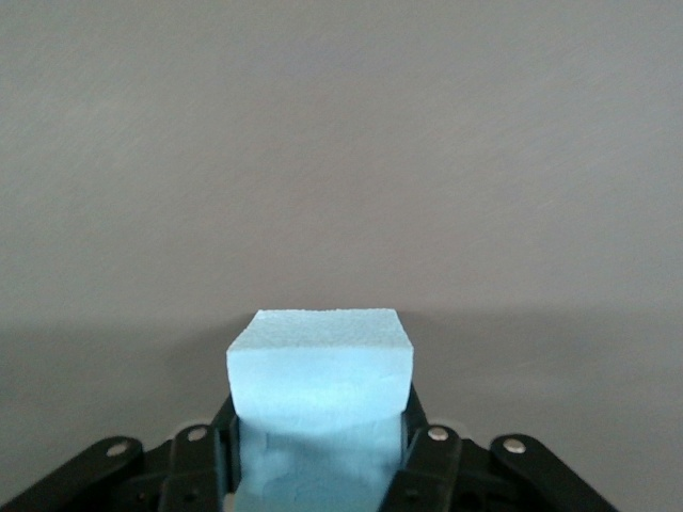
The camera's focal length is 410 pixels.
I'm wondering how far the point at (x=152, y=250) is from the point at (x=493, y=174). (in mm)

about 168 mm

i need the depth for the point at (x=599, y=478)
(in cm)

about 22.2 cm

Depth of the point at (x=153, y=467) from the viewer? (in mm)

about 109 mm

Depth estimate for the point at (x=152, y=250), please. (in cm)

about 19.0 cm

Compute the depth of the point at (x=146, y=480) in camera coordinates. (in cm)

about 10.6 cm

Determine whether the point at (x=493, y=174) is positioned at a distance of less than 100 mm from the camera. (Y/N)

N

